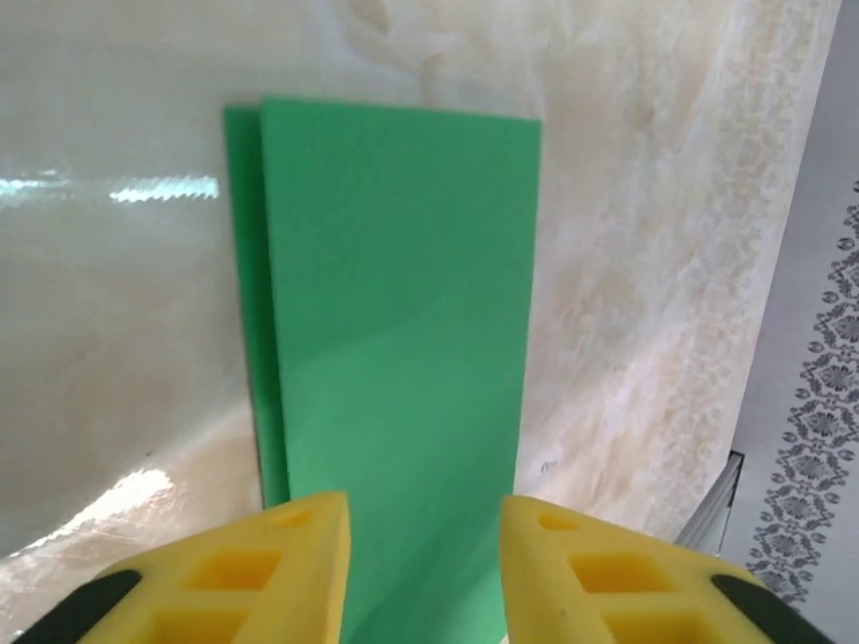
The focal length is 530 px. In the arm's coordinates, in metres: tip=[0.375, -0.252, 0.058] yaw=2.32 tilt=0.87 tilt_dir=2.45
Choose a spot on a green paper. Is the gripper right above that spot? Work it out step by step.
Green paper: at (380, 383)
Where the gripper would land: (310, 451)
Error right in the picture ≈ 0.020 m
Error up in the picture ≈ 0.010 m
Picture right, in the arm's axes = (cos(yaw), sin(yaw)) = (cos(2.32), sin(2.32)) = (-0.681, 0.732)
Picture up, in the arm's axes = (-sin(yaw), cos(yaw)) = (-0.732, -0.681)
Move = error right * picture right + error up * picture up = 0.020 * (-0.681, 0.732) + 0.010 * (-0.732, -0.681) = (-0.021, 0.008) m
Goal = tip + move = (0.375, -0.252) + (-0.021, 0.008) = (0.354, -0.244) m
Length of the move = sqrt((-0.021)^2 + 0.008^2) = 0.022 m
Lined up (within 0.02 m)? 0.022 >= 0.02, so no
